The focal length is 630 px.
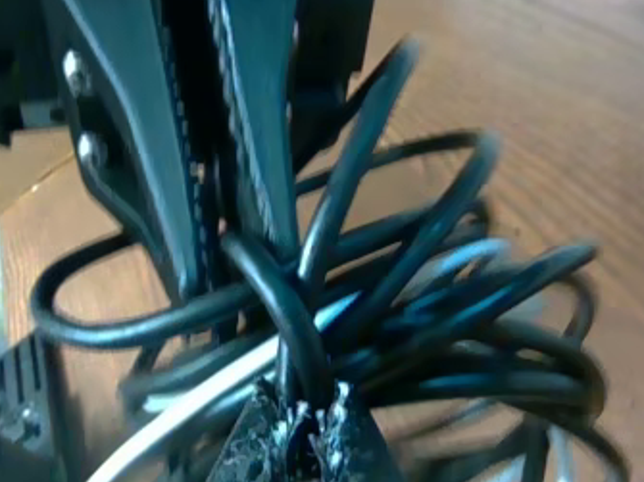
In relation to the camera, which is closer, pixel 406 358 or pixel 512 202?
pixel 406 358

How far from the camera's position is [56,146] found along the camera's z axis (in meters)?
0.923

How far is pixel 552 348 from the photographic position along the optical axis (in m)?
0.119

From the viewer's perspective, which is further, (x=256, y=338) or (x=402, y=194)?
(x=402, y=194)

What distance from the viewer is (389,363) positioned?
105 mm

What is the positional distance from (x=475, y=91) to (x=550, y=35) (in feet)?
0.304

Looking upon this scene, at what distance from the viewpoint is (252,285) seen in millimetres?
95

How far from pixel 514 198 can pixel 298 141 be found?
369mm

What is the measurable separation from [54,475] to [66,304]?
0.251 m

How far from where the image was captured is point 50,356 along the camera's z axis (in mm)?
620

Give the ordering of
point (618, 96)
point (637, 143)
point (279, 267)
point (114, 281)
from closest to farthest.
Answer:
point (279, 267)
point (637, 143)
point (618, 96)
point (114, 281)

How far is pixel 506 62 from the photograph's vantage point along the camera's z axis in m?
0.612

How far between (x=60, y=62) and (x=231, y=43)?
3.7 centimetres

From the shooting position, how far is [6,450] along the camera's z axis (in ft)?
1.485

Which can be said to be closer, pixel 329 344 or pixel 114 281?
pixel 329 344

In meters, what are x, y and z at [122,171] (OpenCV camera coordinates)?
(-0.040, -0.014, 0.123)

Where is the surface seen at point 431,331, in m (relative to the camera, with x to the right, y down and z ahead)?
(0.018, 0.015, 0.108)

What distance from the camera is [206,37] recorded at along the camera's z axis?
5.11 inches

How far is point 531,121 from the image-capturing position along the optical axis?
0.544 meters

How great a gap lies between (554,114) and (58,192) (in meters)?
0.685

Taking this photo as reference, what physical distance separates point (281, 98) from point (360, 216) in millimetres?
456

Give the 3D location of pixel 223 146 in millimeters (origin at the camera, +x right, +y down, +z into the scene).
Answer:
(-18, -17, 113)

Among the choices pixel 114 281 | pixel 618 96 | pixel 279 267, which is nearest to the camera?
pixel 279 267
